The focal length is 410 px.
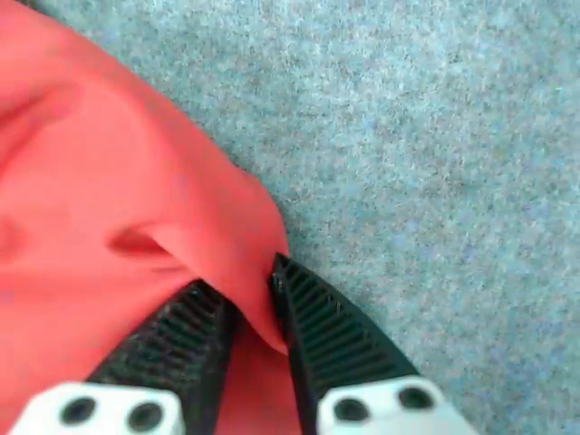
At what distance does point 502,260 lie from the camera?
0.491ft

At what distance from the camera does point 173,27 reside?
14.1cm

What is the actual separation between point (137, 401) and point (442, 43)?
0.140 m

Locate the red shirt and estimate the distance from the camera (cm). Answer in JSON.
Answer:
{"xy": [137, 181], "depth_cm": 12.0}

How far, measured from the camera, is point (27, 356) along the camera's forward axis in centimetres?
12.7

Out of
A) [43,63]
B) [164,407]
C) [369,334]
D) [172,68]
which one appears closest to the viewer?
[164,407]

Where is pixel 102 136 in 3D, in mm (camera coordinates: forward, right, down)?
(121, -53, -22)

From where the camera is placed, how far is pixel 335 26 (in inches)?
5.57

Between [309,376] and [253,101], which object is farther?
[253,101]

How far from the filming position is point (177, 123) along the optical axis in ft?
0.405

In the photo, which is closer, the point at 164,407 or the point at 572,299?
the point at 164,407

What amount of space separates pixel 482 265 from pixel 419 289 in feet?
0.080

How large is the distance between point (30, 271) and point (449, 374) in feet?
0.487

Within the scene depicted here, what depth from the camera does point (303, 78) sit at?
0.469ft

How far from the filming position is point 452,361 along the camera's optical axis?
0.152 meters

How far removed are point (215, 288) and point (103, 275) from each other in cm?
3.9

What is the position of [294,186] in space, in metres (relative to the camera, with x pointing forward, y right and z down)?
(0.146, 0.004, -0.009)

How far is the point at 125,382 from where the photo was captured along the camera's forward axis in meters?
0.081
